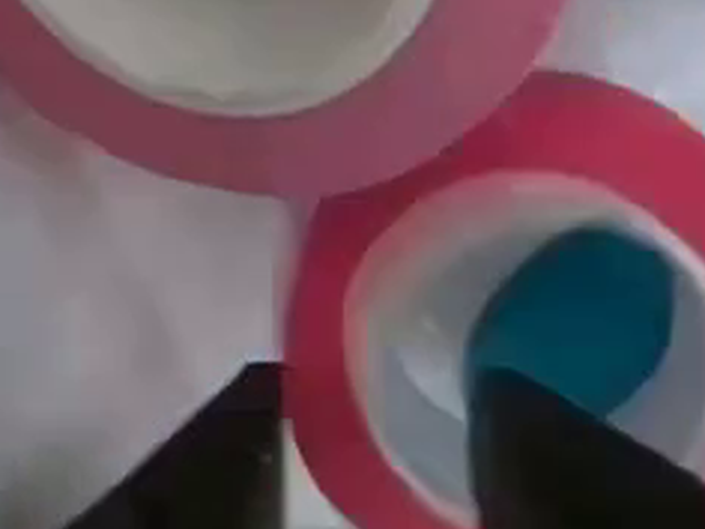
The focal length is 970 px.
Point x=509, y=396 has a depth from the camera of 0.098 meters.
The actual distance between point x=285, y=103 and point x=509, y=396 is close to 0.036 meters.
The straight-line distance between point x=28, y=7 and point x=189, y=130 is 0.018 meters.
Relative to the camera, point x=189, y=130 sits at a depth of 0.090 meters.
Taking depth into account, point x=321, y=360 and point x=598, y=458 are 0.037 meters apart.
